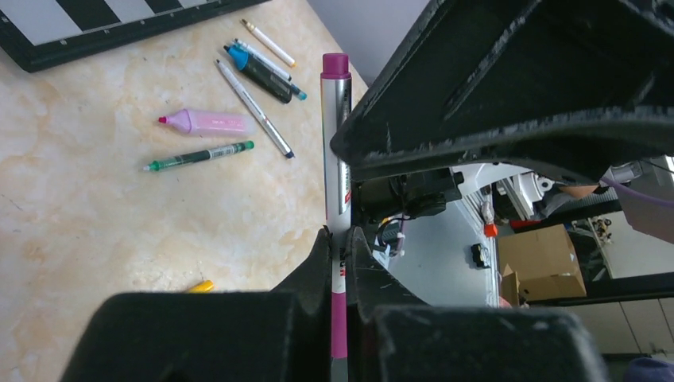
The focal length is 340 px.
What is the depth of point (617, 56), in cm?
9.9
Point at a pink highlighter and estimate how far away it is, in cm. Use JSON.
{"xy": [195, 122], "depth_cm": 31.2}
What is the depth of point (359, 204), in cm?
48.3
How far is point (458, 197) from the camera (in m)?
0.411
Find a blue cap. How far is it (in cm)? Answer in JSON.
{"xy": [239, 55], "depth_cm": 38.3}
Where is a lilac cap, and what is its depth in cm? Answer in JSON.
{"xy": [335, 60], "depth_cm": 11.5}
